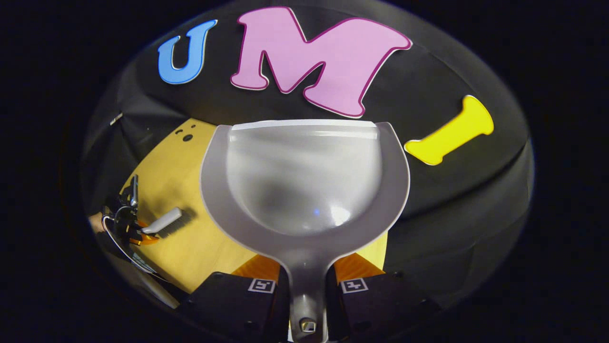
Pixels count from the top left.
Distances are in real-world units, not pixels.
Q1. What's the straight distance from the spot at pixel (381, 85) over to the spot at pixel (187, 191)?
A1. 0.64 m

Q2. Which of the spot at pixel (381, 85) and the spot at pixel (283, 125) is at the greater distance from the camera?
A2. the spot at pixel (381, 85)

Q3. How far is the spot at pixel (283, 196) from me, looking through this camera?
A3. 0.15 m

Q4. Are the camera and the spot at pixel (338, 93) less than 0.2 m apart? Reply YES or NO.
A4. NO

